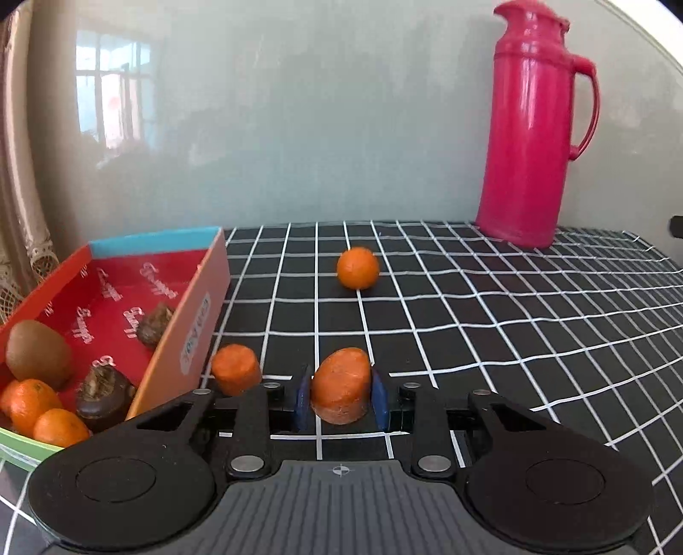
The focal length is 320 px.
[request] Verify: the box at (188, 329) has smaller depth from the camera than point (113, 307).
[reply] yes
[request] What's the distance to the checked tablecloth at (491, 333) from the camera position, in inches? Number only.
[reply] 9.6
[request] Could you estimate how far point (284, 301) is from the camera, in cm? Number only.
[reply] 28.1
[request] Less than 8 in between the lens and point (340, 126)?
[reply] no
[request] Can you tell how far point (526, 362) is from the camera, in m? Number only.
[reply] 0.213
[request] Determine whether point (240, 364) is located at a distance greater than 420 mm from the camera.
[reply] no
